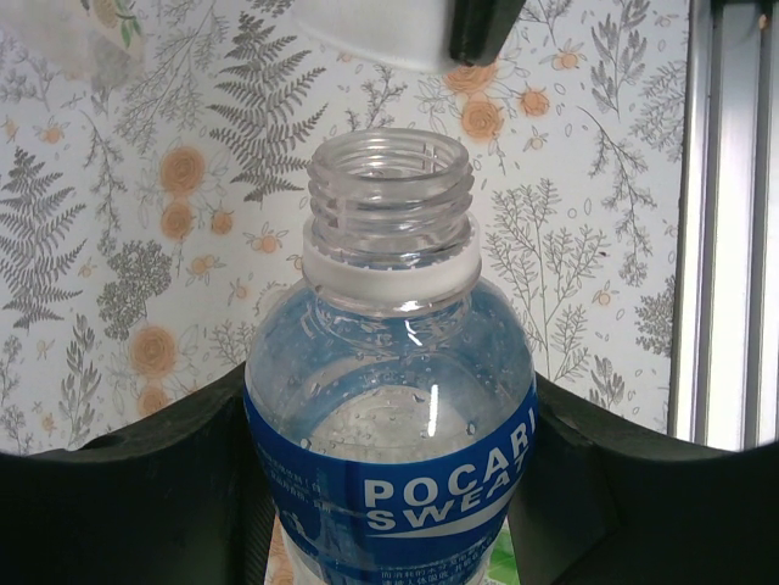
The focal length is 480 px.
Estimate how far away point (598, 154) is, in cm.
33.0
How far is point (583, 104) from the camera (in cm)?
33.4
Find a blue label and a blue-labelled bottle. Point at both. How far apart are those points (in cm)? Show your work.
Blue label: pixel (420, 523), depth ≈ 8.1 cm
Blue-labelled bottle: pixel (393, 407), depth ≈ 8.0 cm
Difference in the image plane ≈ 2.1 cm
Depth difference = 8.1 − 8.0 = 0.1 cm
Distance = √(difference in the image plane² + depth difference²) = √(2.1² + 0.1²) = 2.1 cm
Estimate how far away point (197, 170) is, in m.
0.382
